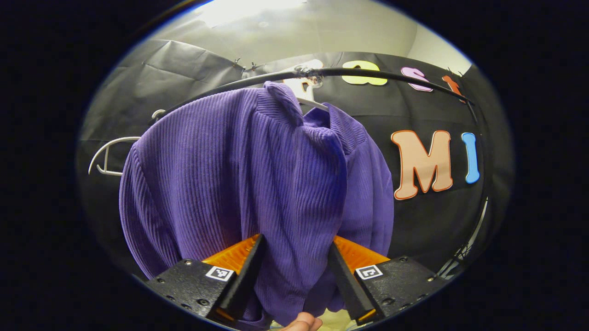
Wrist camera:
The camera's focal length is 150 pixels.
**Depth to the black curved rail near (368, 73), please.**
165 mm

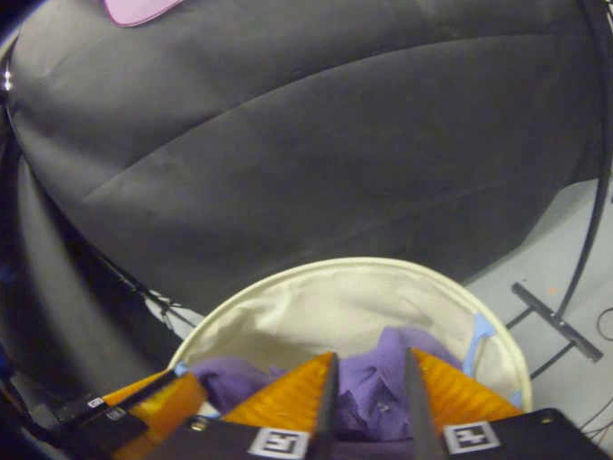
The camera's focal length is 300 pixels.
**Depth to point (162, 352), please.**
620 mm

